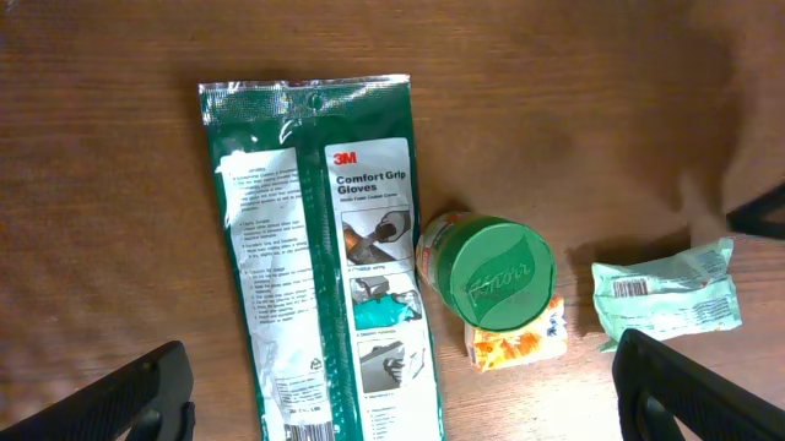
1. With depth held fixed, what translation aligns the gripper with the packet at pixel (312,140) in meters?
Left 0.055 m; up 0.002 m.
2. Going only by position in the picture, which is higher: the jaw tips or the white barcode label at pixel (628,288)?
The white barcode label at pixel (628,288).
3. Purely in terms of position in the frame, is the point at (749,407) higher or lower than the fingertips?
Lower.
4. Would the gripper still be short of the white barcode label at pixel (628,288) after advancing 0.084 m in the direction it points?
Yes.
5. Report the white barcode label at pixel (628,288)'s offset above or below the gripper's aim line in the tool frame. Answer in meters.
Down 0.109 m.
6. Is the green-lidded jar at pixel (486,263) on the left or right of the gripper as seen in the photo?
Right.
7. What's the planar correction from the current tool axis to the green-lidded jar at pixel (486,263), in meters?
Right 0.053 m; down 0.049 m.
